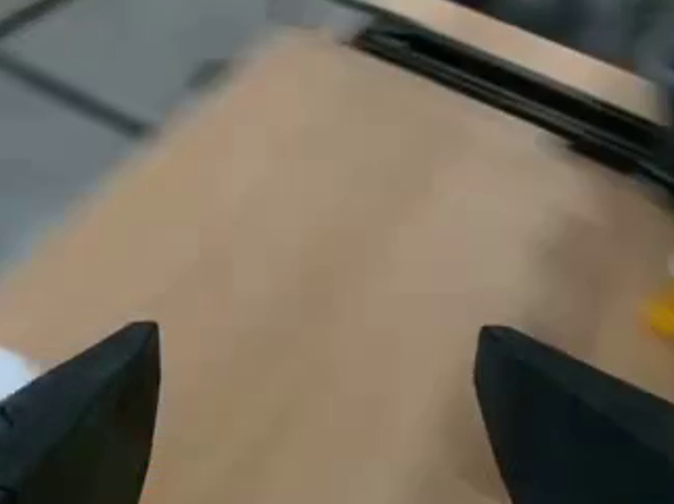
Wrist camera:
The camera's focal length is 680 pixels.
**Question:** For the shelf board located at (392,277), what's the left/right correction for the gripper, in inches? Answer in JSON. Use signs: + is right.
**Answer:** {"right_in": 3.3}

